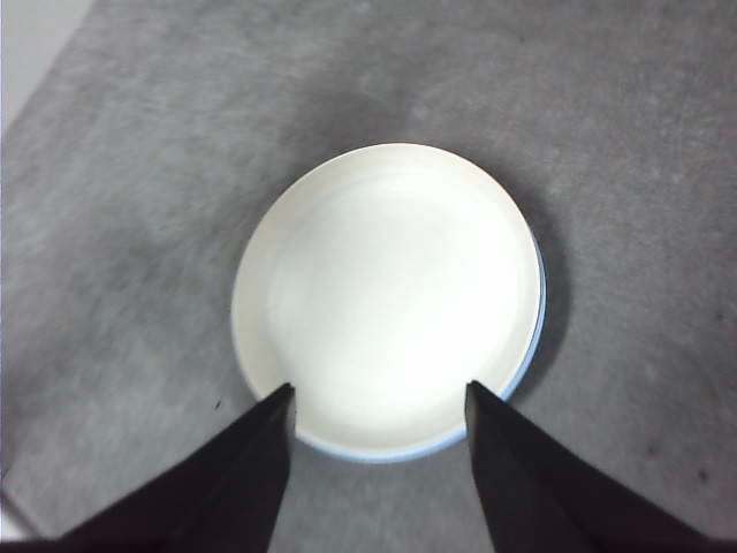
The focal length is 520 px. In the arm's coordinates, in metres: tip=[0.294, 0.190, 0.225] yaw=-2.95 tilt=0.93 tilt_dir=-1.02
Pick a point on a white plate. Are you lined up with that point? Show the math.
White plate: pixel (389, 282)
Spot straight below the gripper: (531, 483)
Error right in the image ~ -0.074 m
Error up in the image ~ 0.126 m
Image right, in the arm's axes = (cos(yaw), sin(yaw)) = (cos(-2.95), sin(-2.95)) = (-0.982, -0.190)
Image up, in the arm's axes = (-sin(yaw), cos(yaw)) = (0.190, -0.982)
Move = error right * image right + error up * image up = -0.074 * (-0.982, -0.190) + 0.126 * (0.190, -0.982) = (0.097, -0.110) m
Goal = tip + move = (0.294, 0.190) + (0.097, -0.110) = (0.391, 0.080) m
Length of the move = sqrt(0.097**2 + (-0.110)**2) = 0.147 m
Lined up (within 0.02 m)? 0.147 >= 0.02, so no
